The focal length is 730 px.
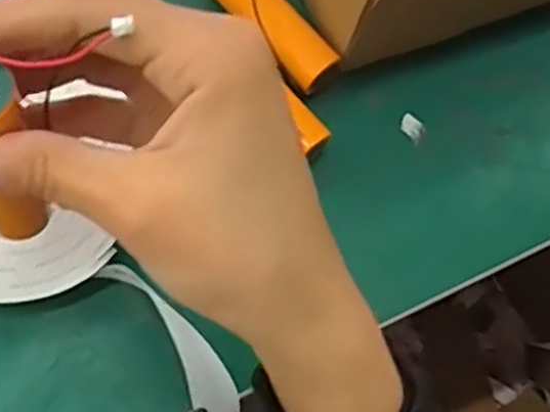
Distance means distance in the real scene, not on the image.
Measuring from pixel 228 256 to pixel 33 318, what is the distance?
5.79 inches

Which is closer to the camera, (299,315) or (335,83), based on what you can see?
(299,315)

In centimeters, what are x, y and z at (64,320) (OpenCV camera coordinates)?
(-8.7, 4.7, 29.3)

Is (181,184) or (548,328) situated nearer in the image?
(181,184)

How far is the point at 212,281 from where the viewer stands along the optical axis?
0.181m

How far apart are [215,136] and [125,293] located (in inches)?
5.55

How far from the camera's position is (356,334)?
0.649 feet

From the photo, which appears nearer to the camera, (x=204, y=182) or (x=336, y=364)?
(x=204, y=182)

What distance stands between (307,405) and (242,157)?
0.246 ft

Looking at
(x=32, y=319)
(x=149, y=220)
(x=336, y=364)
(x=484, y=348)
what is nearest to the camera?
(x=149, y=220)

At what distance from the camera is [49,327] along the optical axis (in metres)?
0.291

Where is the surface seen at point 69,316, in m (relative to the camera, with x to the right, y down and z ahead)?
(-0.085, 0.046, 0.294)

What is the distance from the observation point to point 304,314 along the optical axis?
0.189 m

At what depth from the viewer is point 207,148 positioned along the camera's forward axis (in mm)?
177

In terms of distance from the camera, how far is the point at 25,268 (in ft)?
0.900

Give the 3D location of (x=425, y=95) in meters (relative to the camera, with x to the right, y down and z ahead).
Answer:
(0.069, -0.051, 0.348)

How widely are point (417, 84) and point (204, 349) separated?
16.0 centimetres

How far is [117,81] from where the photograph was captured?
8.51 inches

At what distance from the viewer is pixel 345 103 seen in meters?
0.340

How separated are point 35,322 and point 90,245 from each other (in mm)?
43

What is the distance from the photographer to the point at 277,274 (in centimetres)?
18.2

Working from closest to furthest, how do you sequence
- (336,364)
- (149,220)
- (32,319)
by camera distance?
(149,220) < (336,364) < (32,319)

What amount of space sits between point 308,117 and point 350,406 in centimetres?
14.1
